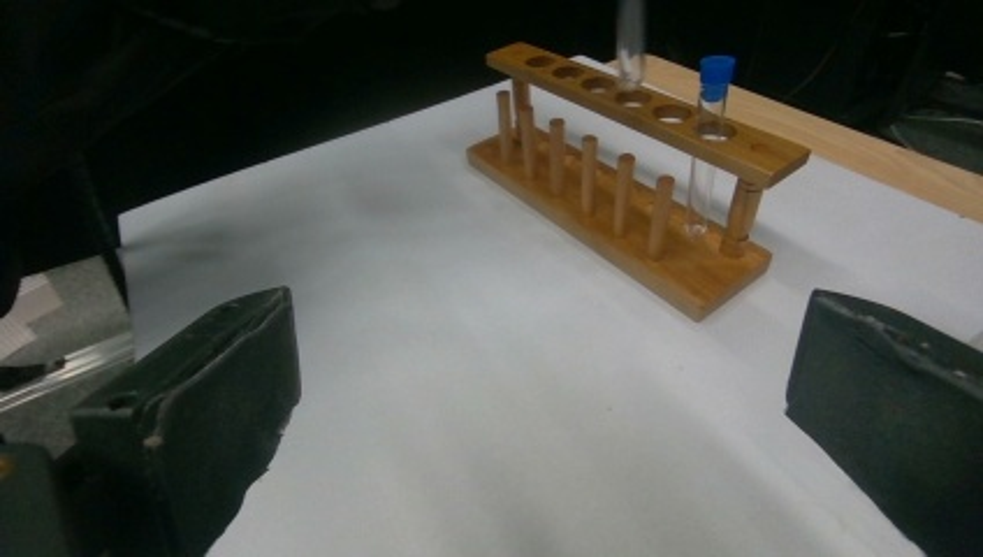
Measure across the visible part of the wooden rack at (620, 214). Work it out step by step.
Physical size ≈ 10.6 cm
Edges: (594, 249), (653, 91)
Size in the image = √((653 − 594)² + (249 − 91)²) = 169 px
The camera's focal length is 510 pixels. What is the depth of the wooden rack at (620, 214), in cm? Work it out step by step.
Distance = focal length × physical size / size in the image = 510 × 10.6 / 169 = 32.0 cm
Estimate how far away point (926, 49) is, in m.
1.28
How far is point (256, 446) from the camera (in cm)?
7.7
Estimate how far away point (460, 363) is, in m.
0.29
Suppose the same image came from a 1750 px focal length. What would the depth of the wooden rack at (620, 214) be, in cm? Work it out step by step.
Distance = focal length × physical size / size in the image = 1750 × 10.6 / 169 = 109.8 cm
